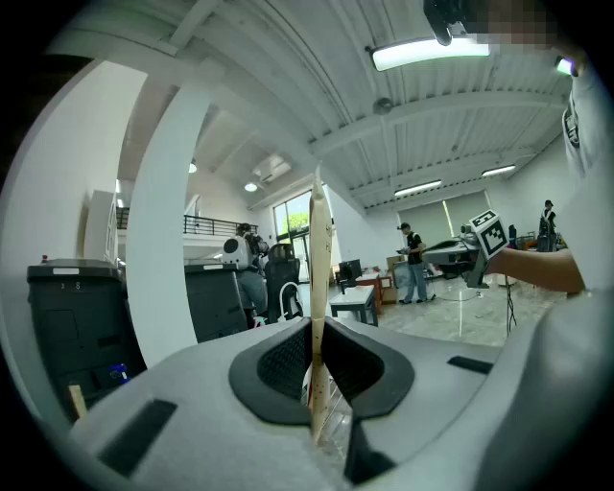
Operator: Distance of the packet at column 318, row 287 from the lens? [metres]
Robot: roughly 0.09 metres
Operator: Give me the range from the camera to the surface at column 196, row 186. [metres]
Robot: roughly 5.00 metres
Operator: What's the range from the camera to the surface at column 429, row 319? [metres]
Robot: roughly 1.83 metres
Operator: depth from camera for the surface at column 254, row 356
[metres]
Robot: roughly 0.06 metres
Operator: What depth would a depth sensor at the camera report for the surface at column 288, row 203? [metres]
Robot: roughly 6.88 metres
